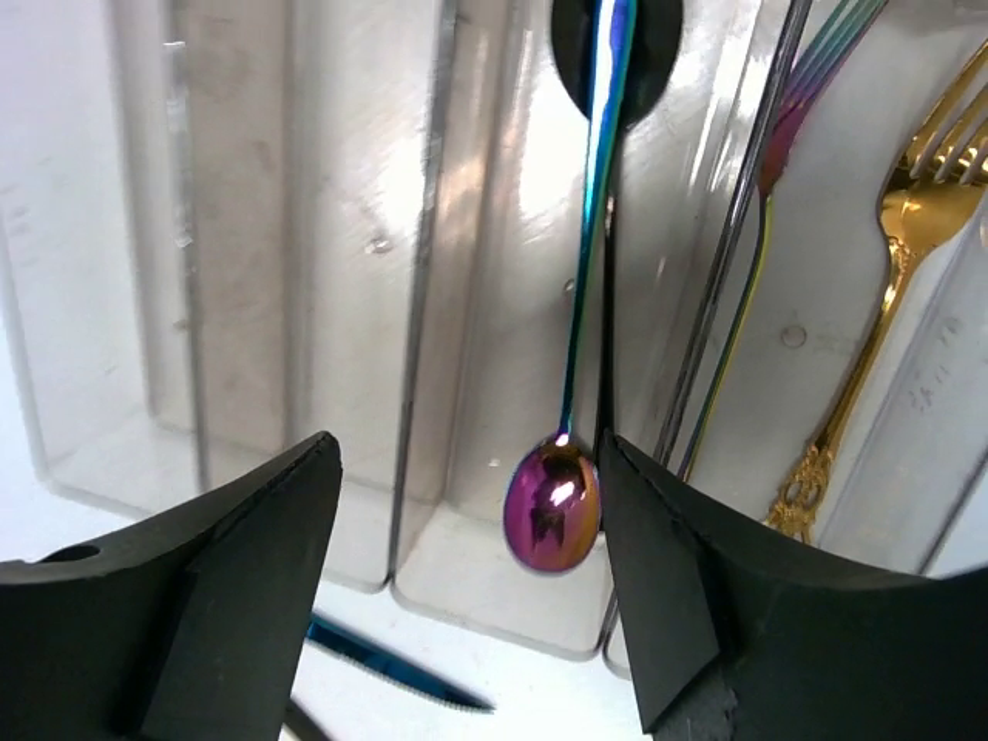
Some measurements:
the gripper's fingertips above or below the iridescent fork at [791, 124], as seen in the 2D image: Below.
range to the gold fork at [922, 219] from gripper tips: 6.2 in.
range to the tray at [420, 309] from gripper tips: 4.2 in.
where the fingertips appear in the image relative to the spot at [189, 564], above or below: Above.
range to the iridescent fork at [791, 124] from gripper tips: 5.6 in.
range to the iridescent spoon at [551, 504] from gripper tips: 3.4 in.
